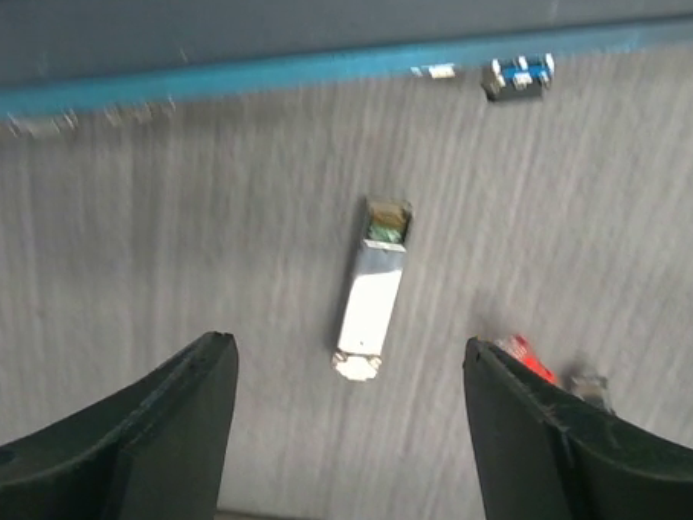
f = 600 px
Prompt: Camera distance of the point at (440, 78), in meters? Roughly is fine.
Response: 0.16 meters.

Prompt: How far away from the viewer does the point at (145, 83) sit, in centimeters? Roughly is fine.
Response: 11 centimeters.

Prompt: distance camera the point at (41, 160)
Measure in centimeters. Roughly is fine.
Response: 16 centimeters.

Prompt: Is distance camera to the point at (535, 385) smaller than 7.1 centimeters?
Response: No.

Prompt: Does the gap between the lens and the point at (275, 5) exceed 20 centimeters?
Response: No.

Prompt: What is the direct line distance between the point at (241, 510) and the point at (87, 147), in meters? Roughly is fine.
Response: 0.14 meters.

